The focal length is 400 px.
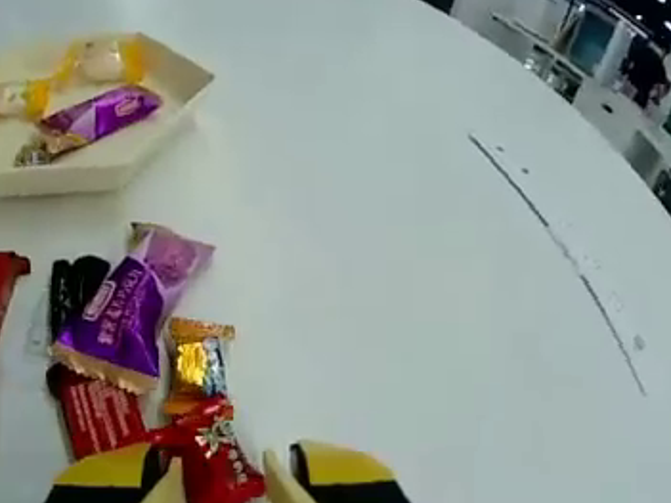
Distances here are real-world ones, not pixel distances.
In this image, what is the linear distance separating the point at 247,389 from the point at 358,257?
9.9 cm

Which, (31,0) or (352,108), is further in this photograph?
(31,0)

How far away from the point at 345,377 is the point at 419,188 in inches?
6.57

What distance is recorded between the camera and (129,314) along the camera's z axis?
134 mm

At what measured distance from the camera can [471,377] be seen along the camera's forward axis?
196mm

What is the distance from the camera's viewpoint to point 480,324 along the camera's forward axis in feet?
0.732

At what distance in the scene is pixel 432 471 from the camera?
0.156m

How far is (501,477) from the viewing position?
16.4 centimetres

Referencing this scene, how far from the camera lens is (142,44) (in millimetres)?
275

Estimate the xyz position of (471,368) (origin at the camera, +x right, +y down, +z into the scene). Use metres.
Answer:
(0.075, 0.059, 0.200)

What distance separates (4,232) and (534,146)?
0.542m

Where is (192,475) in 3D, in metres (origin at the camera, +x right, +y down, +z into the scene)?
(-0.044, 0.075, 0.113)

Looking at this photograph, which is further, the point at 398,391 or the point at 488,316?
the point at 488,316

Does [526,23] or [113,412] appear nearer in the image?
[113,412]

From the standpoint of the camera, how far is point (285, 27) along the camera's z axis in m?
0.474

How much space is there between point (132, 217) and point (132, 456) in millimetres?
141

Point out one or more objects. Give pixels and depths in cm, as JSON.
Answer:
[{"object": "gold candy", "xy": [195, 364], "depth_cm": 14.1}, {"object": "white table", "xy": [425, 306], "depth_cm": 21.6}, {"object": "purple packet", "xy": [86, 117], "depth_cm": 20.1}, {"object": "small red candy", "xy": [216, 469], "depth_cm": 11.6}]

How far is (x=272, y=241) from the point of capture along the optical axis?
0.689 ft
